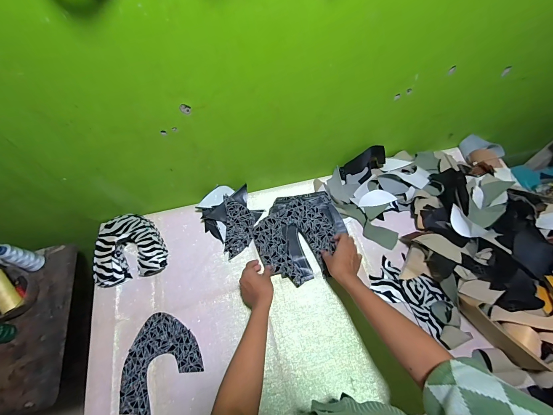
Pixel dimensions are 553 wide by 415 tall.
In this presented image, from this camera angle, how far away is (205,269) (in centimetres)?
74.5

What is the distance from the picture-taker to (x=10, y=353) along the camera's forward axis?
0.659 metres

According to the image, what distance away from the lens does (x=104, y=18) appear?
0.378m

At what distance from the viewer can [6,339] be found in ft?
2.179

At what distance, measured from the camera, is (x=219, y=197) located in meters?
0.771

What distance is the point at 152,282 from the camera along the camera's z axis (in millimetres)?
725

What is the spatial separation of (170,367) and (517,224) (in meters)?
0.844

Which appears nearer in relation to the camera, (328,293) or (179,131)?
(179,131)

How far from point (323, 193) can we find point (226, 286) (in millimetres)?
365

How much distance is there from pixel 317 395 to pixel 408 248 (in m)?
0.420

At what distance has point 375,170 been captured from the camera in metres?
0.813

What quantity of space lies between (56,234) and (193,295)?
0.444m

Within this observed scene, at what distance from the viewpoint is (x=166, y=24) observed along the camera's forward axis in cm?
40.1

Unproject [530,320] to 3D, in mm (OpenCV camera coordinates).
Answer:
(517, 231, 560)

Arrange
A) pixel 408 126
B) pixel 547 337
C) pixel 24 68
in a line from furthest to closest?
pixel 408 126
pixel 547 337
pixel 24 68

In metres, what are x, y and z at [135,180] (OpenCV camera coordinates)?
(-0.356, -0.068, 0.696)

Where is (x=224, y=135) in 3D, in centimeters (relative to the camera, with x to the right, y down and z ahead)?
(-12.0, -16.6, 63.8)

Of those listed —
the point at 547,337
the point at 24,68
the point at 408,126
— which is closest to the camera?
the point at 24,68

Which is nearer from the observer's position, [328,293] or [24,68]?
[24,68]

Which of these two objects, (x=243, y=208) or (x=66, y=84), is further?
(x=243, y=208)

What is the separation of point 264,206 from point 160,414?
54.2cm

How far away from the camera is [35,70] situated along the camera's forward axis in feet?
1.374

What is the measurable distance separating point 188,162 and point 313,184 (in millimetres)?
366
